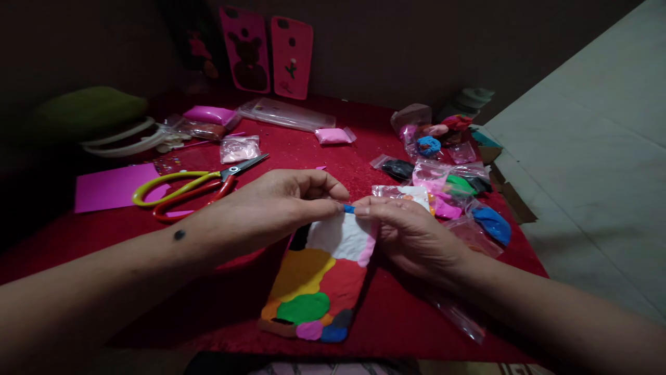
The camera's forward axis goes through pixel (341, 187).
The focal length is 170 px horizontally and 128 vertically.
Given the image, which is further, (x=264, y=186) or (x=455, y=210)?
(x=455, y=210)

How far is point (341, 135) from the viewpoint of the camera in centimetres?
31.0

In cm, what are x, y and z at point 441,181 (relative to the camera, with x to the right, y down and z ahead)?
(16.0, -1.2, 26.5)

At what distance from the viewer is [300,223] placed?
103 mm

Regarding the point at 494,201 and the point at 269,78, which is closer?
the point at 494,201

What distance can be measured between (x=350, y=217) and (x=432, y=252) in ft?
0.24

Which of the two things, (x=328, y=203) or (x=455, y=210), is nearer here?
(x=328, y=203)

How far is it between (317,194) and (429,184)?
0.648 ft

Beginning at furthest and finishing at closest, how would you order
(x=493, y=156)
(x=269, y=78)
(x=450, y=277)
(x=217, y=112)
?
(x=493, y=156) > (x=269, y=78) > (x=217, y=112) > (x=450, y=277)

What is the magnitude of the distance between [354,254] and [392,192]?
5.59 inches

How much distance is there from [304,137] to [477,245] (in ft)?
1.16

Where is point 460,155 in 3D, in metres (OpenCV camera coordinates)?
(0.261, -0.094, 0.364)

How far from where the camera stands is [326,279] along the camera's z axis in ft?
0.47

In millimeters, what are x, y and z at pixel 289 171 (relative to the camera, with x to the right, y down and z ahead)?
(-40, -16, 126)

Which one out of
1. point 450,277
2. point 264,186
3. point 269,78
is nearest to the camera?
point 264,186

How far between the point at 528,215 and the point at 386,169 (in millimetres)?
1490

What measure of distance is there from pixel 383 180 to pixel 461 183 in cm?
12.1

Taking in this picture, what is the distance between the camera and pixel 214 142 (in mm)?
264

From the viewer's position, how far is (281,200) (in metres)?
0.11

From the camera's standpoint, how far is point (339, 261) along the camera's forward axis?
0.486ft

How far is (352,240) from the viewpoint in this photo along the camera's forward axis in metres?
0.15

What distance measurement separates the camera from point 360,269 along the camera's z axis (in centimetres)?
14.9

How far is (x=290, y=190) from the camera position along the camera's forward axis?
0.389 ft
